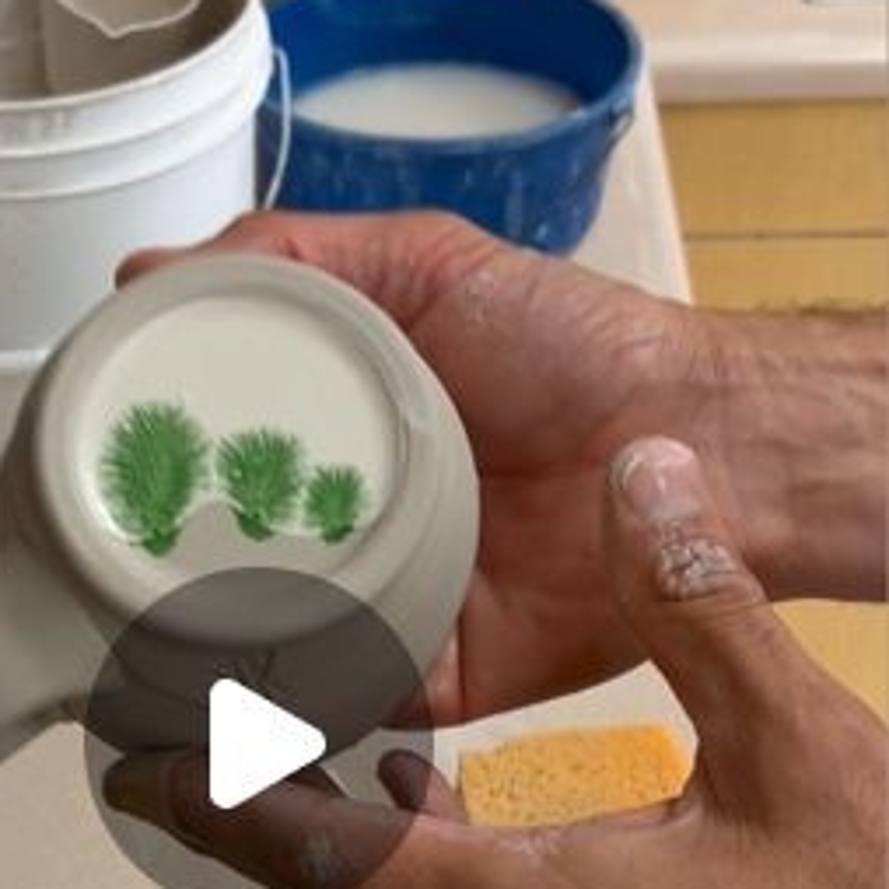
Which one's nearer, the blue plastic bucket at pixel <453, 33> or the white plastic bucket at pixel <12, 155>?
It looks like the white plastic bucket is nearer.

